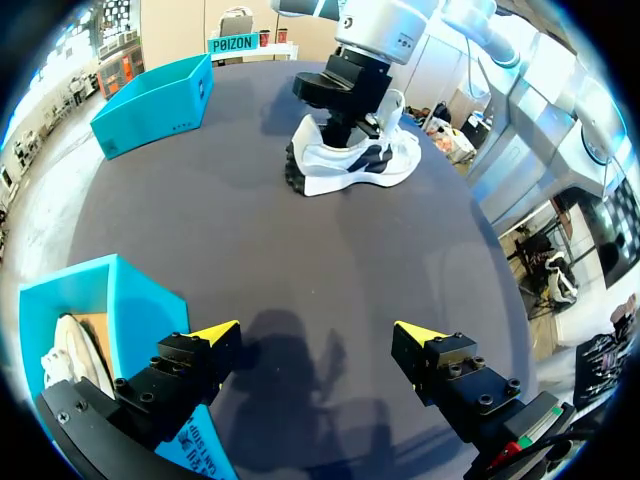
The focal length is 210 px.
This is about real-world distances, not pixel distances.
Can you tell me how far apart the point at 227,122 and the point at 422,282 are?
1.746ft

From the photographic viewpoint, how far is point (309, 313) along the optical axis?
25.2 cm

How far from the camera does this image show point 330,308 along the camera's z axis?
0.259 m

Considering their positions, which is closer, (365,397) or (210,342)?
(210,342)

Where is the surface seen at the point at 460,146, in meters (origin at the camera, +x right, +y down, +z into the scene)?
(1.518, -1.049, 1.708)

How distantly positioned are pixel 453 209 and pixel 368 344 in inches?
13.43

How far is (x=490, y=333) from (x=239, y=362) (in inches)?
16.41

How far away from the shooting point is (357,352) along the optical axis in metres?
0.237

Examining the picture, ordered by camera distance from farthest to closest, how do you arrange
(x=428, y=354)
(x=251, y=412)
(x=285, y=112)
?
(x=285, y=112) → (x=251, y=412) → (x=428, y=354)

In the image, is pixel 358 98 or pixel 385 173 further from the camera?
pixel 385 173

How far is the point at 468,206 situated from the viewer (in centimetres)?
40.8

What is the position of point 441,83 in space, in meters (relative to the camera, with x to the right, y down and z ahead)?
(1.577, -2.066, 1.765)

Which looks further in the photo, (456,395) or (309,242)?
(309,242)

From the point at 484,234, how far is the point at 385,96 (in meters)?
0.369

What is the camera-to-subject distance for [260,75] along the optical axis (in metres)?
0.601

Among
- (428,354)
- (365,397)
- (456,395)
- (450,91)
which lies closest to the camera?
(456,395)

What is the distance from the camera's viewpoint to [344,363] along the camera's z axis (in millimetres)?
229

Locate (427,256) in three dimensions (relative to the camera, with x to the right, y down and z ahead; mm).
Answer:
(182, 20, 320)

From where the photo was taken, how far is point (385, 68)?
0.178 meters

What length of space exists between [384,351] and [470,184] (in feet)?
2.692

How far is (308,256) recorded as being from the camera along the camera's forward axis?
288 millimetres

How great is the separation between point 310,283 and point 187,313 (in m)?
0.169

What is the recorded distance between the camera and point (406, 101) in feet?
6.913
